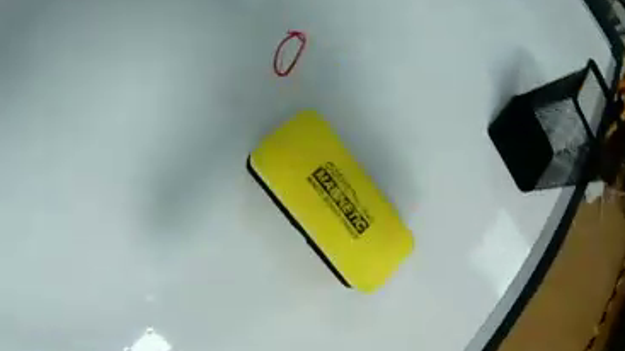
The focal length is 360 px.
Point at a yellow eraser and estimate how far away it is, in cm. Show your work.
Position in the image: (302, 164)
Edges: (275, 129), (391, 274)
Size in pixels = sqrt((391 - 275)**2 + (274 - 129)**2) = 186 px
Actual size ~ 11.0 cm
Depth = focal length * actual size / size in pixels = 360 * 11.0 / 186 = 21.3 cm
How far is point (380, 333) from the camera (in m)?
0.24
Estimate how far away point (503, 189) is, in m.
0.28
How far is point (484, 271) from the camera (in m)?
0.26
